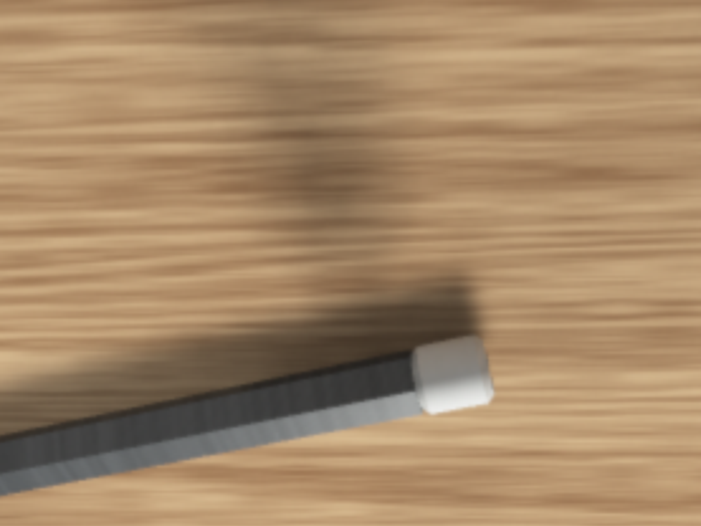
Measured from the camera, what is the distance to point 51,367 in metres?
0.147

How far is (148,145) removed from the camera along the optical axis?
0.410 ft

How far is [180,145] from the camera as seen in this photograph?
0.125 m

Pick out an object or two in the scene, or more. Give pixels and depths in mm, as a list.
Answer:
- pencil (211, 423): 144 mm

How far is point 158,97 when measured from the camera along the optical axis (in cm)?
12.1

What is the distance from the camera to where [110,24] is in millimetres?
115

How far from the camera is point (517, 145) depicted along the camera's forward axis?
0.417 feet

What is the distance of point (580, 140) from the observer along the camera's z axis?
5.01 inches

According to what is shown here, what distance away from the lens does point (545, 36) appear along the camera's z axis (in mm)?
119
